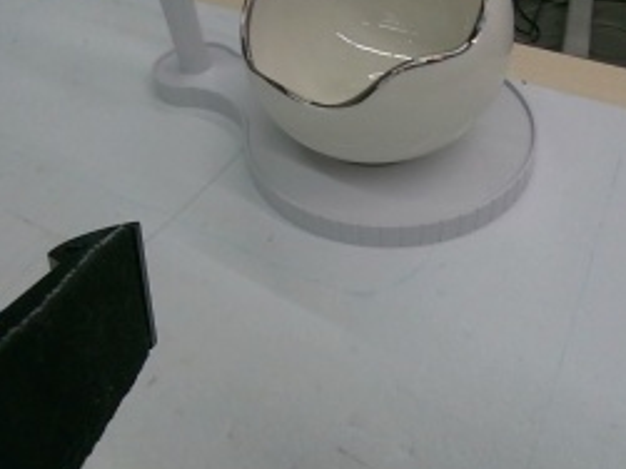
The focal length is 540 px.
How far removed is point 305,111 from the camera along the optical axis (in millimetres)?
238

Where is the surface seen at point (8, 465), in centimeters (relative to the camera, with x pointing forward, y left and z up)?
(5.9, 3.2, -2.4)

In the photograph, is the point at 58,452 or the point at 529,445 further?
the point at 529,445

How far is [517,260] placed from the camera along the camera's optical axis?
255mm

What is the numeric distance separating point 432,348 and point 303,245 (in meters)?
0.083

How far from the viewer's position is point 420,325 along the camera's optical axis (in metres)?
0.237

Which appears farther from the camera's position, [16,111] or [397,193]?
[16,111]

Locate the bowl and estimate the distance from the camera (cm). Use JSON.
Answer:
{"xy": [377, 41], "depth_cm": 31.1}

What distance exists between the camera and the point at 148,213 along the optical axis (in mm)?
295

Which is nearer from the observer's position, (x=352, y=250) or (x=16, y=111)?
(x=352, y=250)

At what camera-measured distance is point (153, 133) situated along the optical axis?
1.119ft

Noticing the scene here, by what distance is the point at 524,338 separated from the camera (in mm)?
228

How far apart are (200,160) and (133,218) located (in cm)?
5.2

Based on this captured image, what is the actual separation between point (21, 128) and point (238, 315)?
0.710 ft

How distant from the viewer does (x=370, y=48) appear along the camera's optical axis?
1.026 feet

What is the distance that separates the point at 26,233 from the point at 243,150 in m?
0.123

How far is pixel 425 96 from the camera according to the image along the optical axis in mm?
223

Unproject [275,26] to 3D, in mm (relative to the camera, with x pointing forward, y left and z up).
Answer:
(286, 19, 111)
